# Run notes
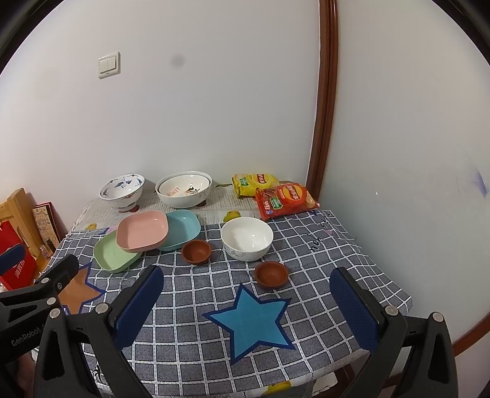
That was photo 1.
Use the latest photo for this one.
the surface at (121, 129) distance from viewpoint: 58cm
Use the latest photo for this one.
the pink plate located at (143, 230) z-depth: 47cm
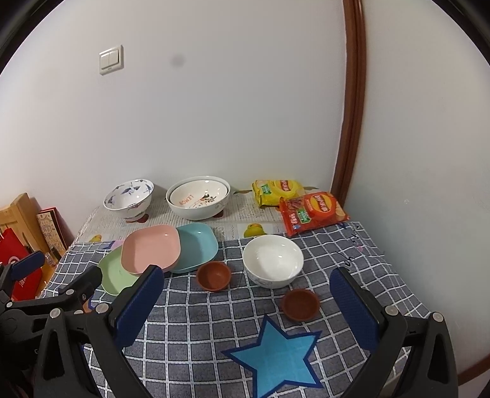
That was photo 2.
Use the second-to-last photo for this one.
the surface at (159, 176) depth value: 72cm
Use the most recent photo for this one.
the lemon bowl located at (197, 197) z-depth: 64cm
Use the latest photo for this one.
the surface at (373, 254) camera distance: 44cm
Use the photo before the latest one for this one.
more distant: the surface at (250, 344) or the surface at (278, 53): the surface at (278, 53)
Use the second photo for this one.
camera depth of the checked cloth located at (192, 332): 28cm
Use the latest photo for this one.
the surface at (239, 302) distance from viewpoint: 34cm
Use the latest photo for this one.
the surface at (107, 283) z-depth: 34cm
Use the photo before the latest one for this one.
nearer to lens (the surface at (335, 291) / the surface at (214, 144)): the surface at (335, 291)
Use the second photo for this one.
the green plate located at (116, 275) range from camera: 38cm
